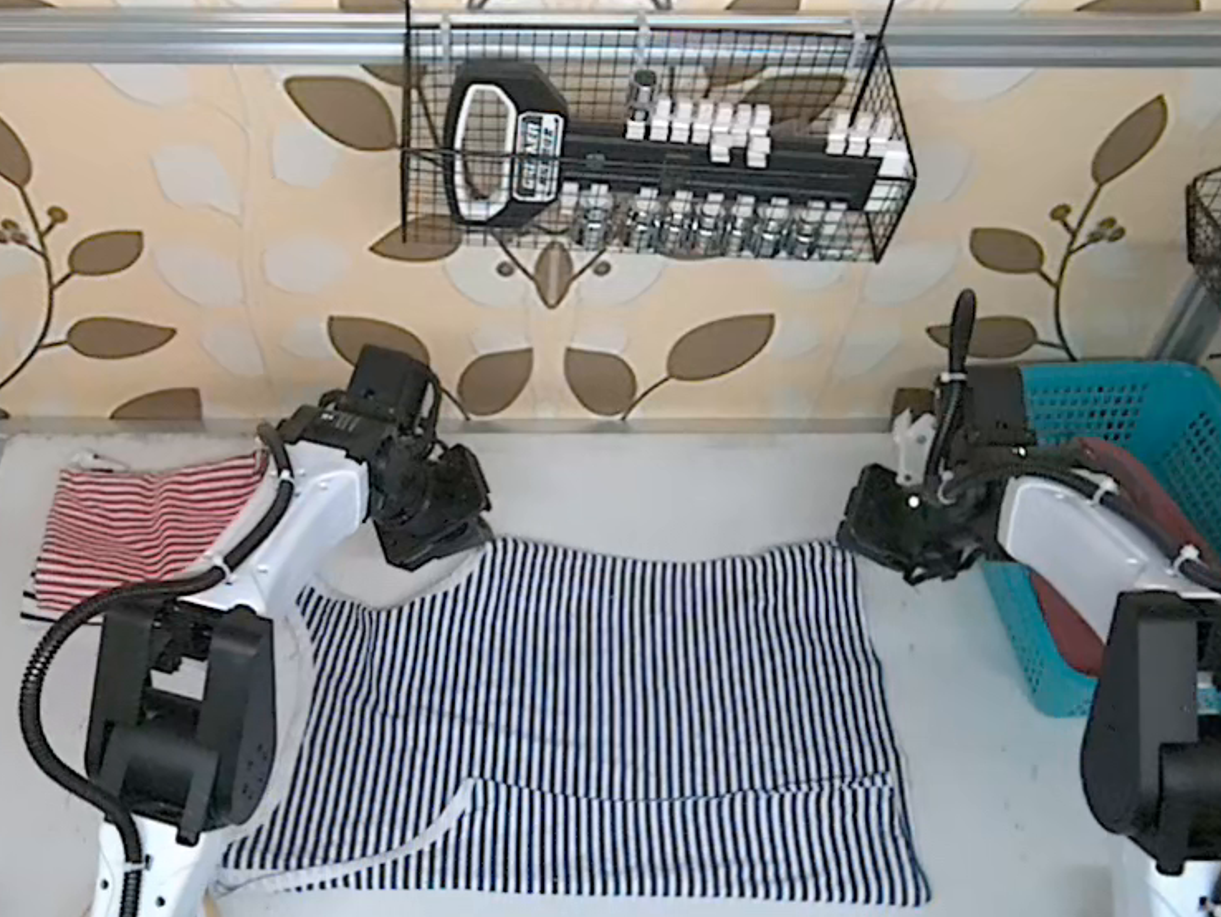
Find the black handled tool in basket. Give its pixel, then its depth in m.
(515, 156), 0.853 m
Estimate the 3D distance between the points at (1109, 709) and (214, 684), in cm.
46.9
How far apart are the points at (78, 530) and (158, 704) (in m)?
0.429
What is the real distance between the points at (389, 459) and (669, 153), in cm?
28.7
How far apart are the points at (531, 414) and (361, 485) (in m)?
0.484
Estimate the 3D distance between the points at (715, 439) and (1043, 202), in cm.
35.7
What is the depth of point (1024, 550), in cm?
77.2
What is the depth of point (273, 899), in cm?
92.3
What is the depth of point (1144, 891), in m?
0.620
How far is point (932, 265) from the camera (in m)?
1.118
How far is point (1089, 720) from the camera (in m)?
0.650
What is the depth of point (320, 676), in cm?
104.4
